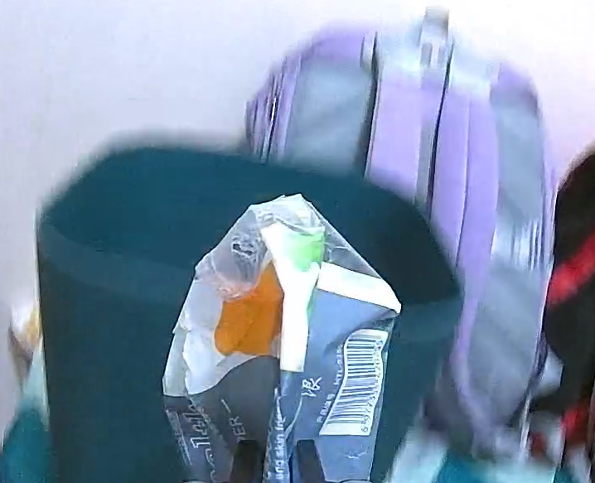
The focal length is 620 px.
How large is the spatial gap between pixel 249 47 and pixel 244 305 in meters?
0.601

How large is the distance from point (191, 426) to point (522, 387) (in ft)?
1.852

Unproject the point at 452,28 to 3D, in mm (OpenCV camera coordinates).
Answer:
(184, -257, 698)

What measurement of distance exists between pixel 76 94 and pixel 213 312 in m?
0.617

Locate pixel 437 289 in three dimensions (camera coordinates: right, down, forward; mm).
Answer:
(80, 27, 349)

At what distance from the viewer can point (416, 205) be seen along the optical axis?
0.421m

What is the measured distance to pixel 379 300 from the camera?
15.8 centimetres

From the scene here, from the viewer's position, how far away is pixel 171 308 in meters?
0.252

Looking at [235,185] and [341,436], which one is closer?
[341,436]

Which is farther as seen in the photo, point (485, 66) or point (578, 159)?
point (578, 159)

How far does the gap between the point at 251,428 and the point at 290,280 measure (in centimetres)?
3.4

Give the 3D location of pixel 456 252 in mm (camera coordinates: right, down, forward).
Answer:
(154, 9, 591)

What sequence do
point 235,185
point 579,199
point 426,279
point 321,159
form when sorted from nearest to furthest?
point 426,279 → point 235,185 → point 321,159 → point 579,199

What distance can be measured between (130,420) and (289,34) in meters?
0.517

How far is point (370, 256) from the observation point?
462mm

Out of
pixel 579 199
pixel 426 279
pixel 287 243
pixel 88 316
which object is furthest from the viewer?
pixel 579 199

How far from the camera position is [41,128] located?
68.4 cm

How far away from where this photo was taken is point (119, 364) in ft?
0.878

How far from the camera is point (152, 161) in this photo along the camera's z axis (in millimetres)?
443

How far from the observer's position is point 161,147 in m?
0.442

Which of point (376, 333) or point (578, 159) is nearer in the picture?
point (376, 333)

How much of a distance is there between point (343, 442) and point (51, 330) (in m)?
0.177

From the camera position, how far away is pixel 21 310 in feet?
2.522
